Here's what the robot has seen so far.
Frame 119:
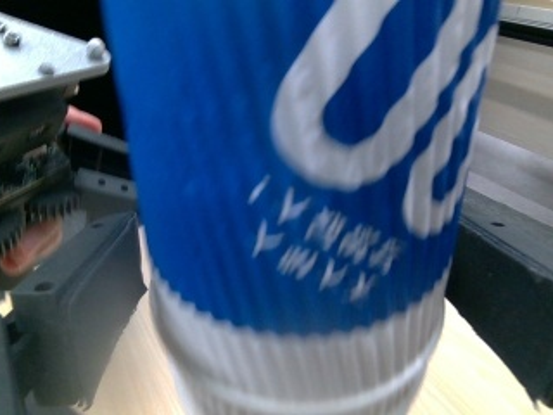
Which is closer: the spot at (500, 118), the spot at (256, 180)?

the spot at (256, 180)

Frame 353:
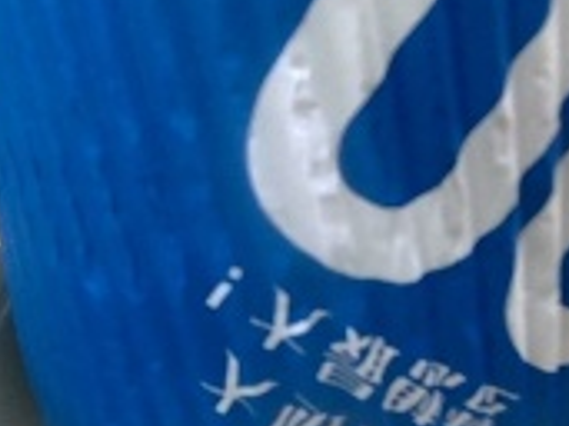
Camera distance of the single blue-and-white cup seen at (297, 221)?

52 millimeters

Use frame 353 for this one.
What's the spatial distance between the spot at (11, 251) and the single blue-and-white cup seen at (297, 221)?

28 millimeters

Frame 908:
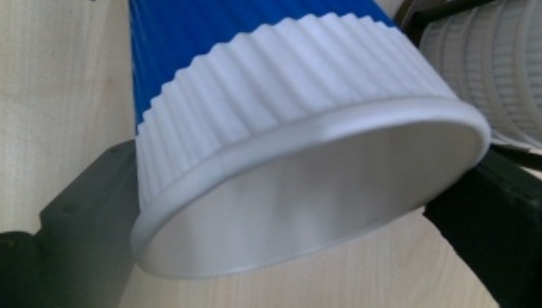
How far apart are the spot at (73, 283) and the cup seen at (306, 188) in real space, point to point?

59 millimeters

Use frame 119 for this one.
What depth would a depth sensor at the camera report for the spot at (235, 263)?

53 millimeters

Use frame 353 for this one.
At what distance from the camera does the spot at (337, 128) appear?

50 millimeters

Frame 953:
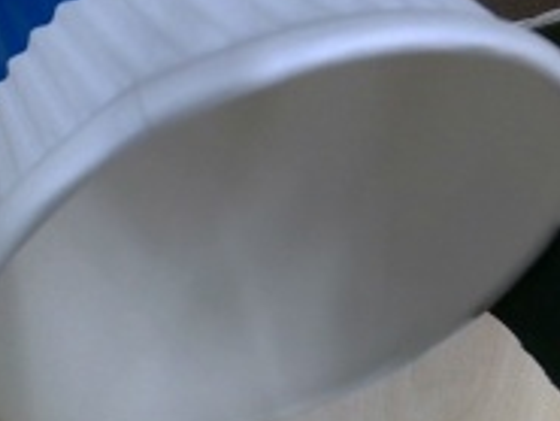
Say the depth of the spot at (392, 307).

101 millimeters

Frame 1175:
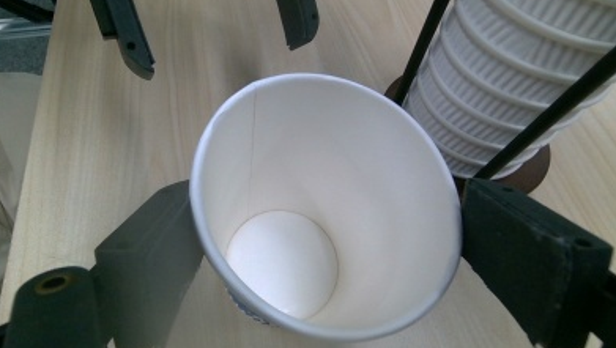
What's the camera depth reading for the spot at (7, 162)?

261 millimeters

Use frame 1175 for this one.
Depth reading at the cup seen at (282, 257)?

159 millimeters

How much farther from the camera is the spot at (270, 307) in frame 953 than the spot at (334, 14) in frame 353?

55 millimeters

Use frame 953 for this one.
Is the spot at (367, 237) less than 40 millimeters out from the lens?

nope

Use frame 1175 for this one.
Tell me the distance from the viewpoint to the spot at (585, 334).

66 millimeters

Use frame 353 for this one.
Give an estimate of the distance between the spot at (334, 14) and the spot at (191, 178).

15 millimeters

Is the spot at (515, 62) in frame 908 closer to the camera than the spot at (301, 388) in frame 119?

nope

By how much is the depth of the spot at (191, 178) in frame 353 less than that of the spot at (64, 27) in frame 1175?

193 millimeters

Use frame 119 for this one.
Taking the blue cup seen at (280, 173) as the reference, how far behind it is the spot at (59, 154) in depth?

109 millimeters

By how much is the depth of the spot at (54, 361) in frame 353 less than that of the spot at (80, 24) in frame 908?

102 millimeters

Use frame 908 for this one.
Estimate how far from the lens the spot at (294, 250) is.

100 millimeters

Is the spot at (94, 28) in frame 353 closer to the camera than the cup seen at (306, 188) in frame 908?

yep

